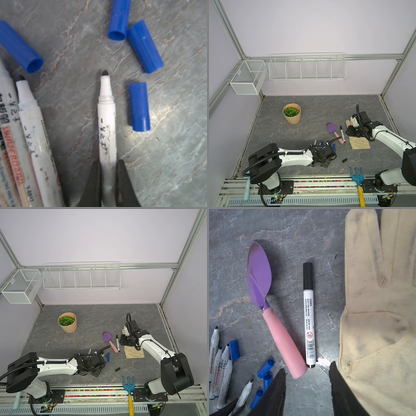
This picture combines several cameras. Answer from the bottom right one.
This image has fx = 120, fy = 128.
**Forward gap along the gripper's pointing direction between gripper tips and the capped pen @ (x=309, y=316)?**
around 7.4 cm

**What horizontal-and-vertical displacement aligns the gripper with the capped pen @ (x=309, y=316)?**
0.3 cm to the right, 0.8 cm up

